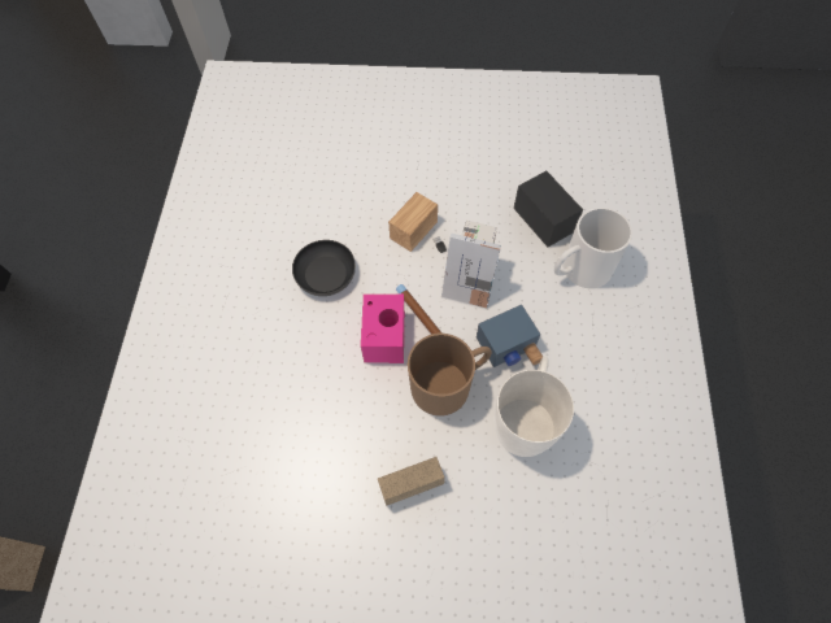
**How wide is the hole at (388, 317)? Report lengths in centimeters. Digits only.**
3.1

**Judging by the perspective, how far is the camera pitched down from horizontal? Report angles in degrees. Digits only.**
63

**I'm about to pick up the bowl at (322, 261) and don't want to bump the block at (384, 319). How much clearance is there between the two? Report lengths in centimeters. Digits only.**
4.8

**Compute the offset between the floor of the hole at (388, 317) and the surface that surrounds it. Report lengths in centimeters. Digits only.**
5.6

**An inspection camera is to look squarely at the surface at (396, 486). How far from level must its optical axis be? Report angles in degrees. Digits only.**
89

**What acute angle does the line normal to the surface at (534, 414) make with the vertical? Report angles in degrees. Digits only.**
0

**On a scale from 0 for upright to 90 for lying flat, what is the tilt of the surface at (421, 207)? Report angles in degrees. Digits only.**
90

